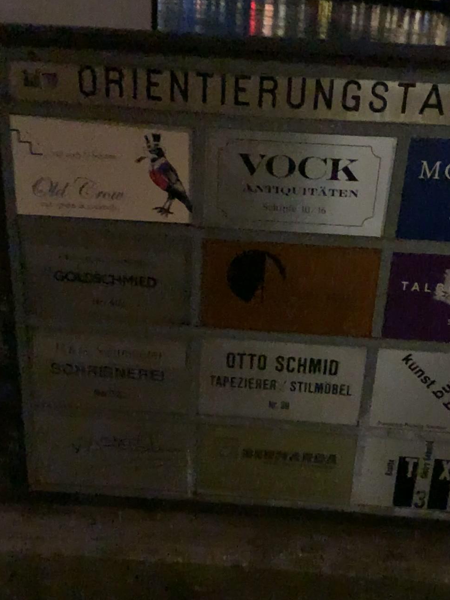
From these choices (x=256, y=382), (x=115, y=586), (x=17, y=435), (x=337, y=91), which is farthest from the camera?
(x=17, y=435)

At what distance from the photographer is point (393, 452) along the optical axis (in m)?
1.53

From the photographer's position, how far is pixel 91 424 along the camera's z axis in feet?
5.16

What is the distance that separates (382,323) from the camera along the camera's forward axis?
1418 mm

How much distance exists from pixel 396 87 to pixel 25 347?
873 mm

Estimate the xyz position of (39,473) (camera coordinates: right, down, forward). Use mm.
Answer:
(-406, 379, 1625)

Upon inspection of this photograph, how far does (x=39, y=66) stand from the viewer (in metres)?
1.30

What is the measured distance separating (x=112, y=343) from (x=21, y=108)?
478mm

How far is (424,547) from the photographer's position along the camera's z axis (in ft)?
5.24

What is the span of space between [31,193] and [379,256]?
0.65 m

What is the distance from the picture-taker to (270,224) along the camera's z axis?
1.37m

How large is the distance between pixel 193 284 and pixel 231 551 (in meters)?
0.58

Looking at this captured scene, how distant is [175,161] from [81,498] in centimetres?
82

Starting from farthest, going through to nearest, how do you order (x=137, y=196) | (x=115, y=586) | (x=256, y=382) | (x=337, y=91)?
1. (x=115, y=586)
2. (x=256, y=382)
3. (x=137, y=196)
4. (x=337, y=91)

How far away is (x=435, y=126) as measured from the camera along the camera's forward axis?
1.27 m

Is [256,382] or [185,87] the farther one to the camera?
[256,382]

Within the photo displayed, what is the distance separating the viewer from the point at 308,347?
1.45 metres

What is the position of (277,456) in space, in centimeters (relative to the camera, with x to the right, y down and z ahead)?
(11, 33, 156)

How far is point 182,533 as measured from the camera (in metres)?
1.62

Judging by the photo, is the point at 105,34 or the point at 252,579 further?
the point at 252,579

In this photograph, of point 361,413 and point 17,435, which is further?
point 17,435

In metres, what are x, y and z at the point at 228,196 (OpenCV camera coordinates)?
(0.01, -0.19, 1.35)

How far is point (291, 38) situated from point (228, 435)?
789 mm
